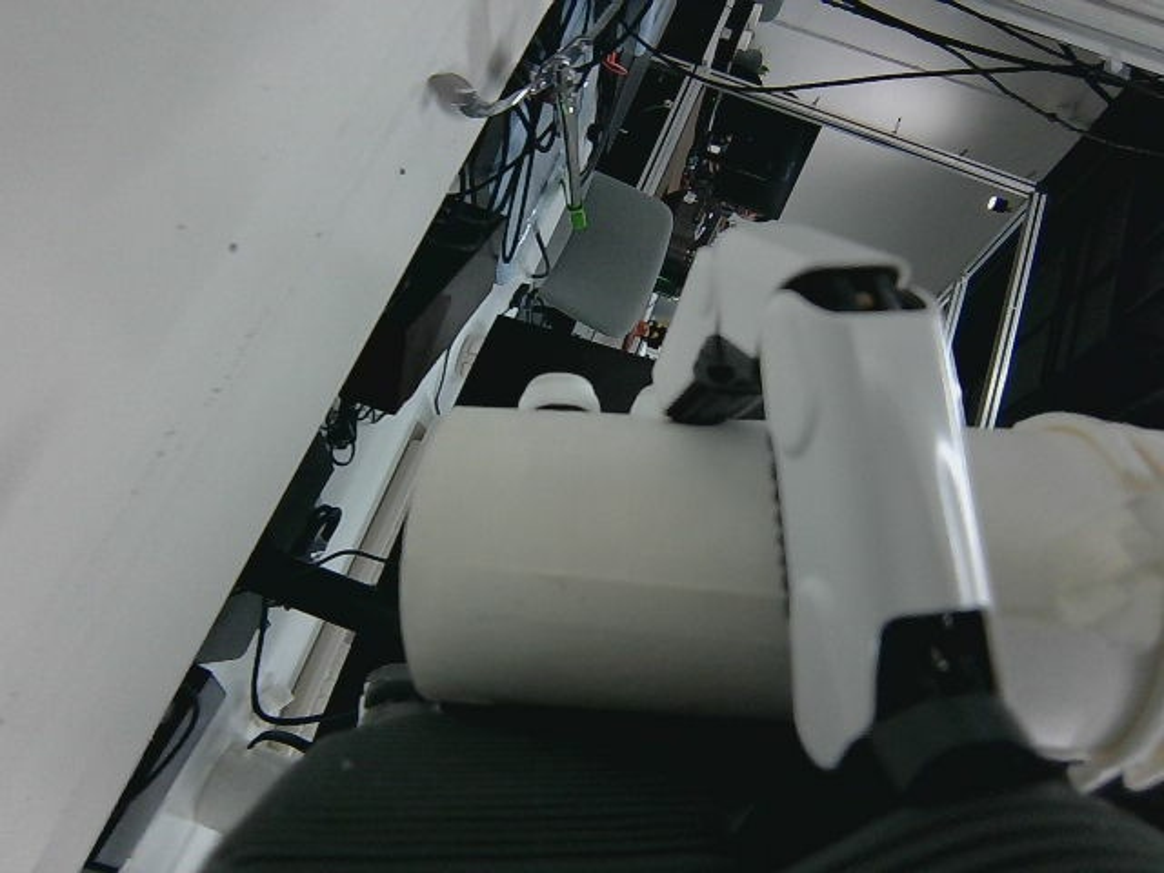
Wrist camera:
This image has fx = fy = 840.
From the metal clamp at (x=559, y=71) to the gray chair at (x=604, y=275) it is 150.5 centimeters.
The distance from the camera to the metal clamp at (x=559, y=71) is 57.1 centimeters.
